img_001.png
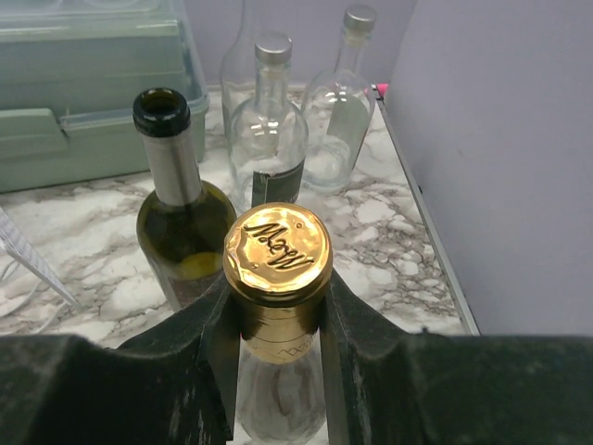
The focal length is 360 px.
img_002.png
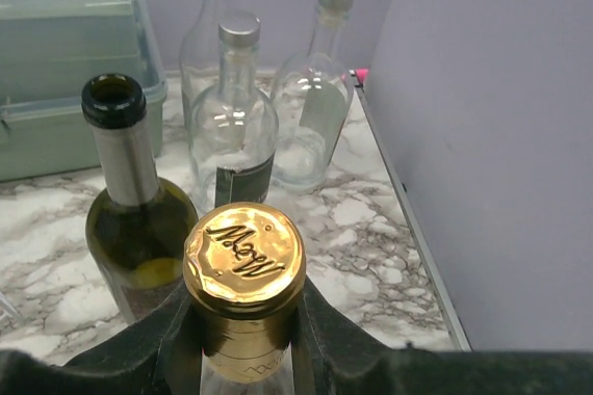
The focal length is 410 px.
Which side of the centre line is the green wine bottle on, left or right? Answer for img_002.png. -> left
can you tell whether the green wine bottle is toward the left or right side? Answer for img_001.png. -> left
